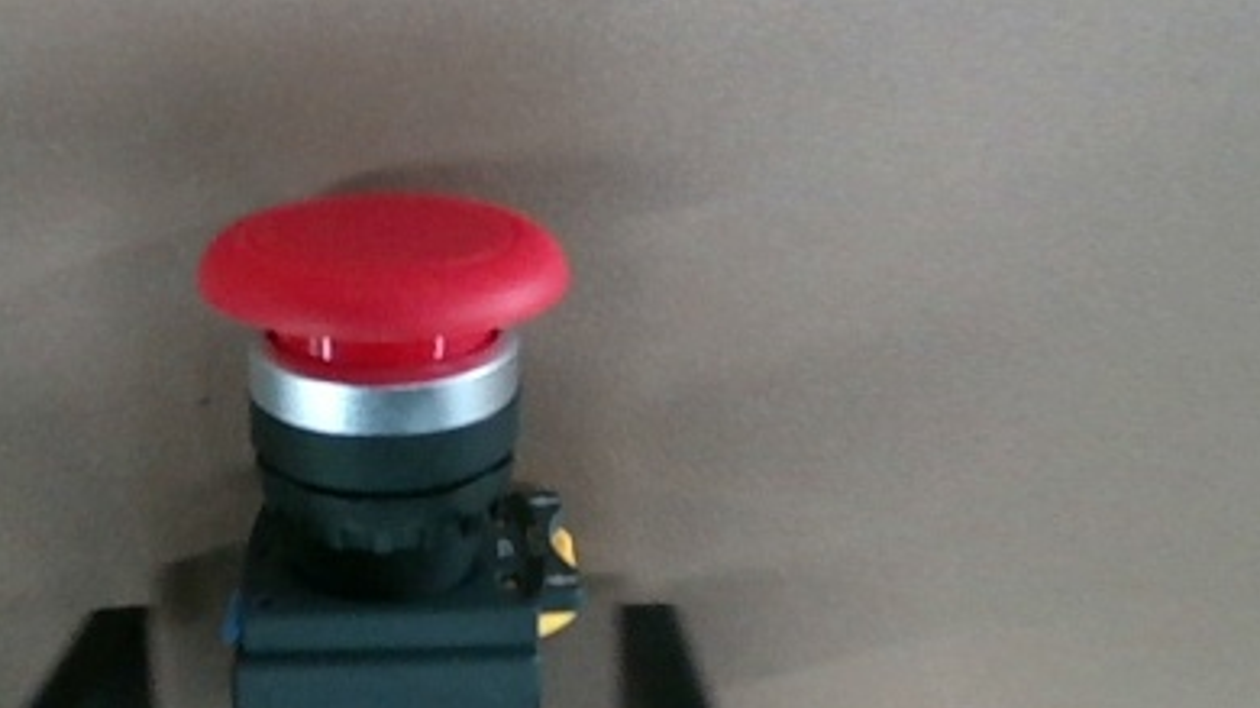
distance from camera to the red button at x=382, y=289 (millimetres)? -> 127 millimetres.
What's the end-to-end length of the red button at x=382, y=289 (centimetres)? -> 3.9 centimetres.
